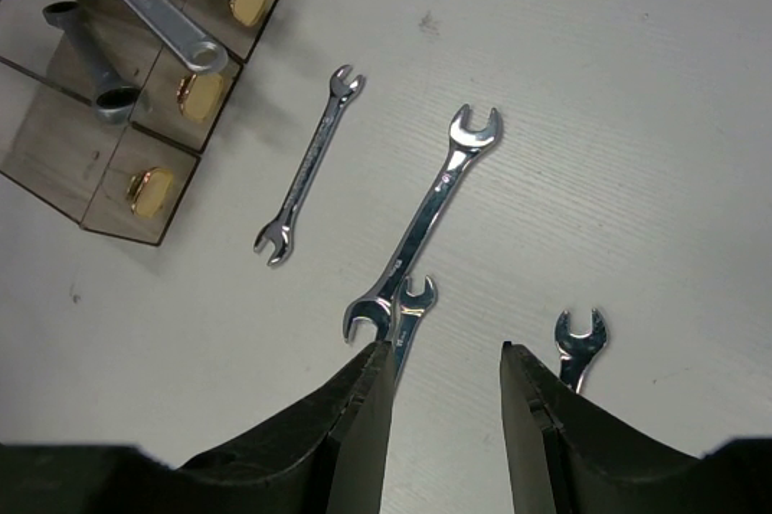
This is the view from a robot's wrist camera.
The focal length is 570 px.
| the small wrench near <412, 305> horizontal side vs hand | Left |
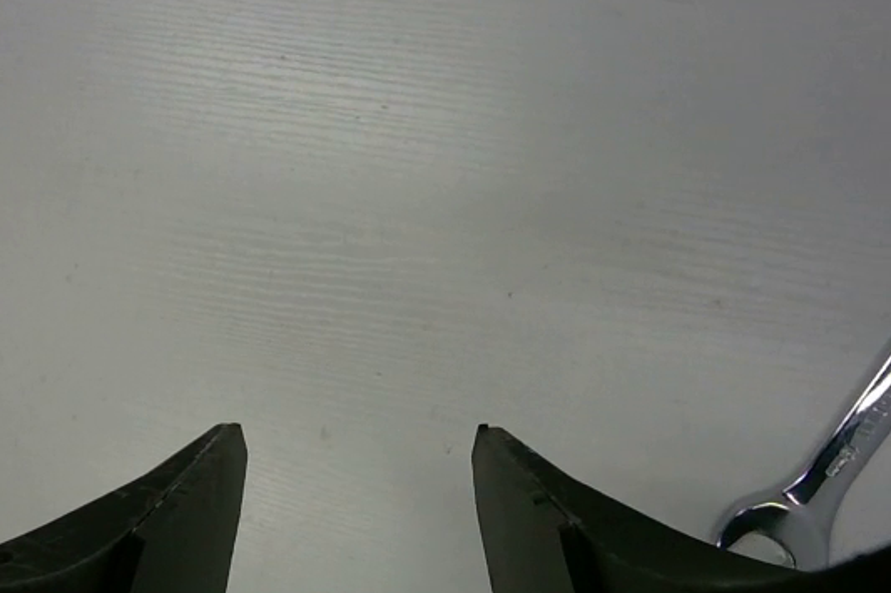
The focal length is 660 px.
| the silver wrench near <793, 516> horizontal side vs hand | Right |
